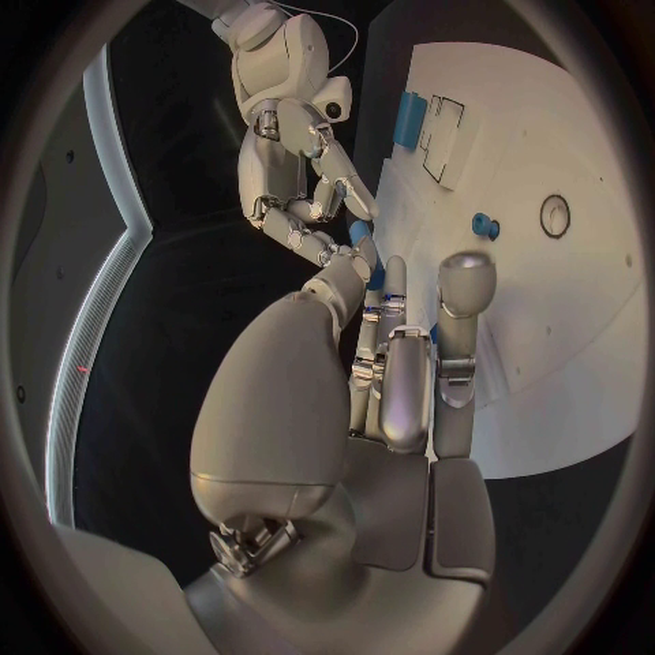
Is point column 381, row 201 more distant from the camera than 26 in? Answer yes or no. No
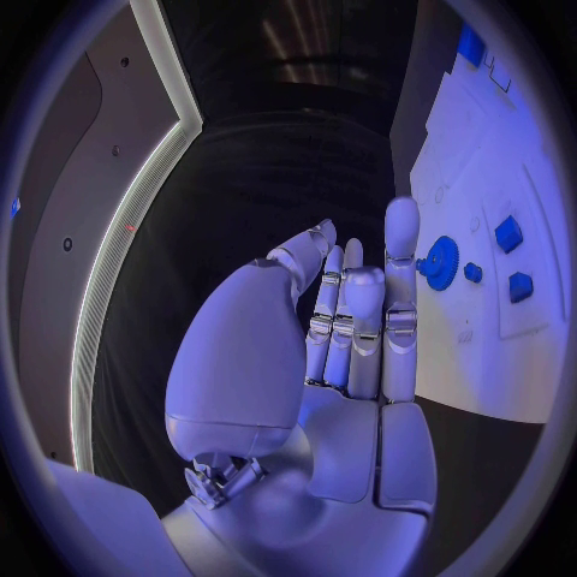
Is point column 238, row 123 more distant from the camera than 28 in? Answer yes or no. Yes
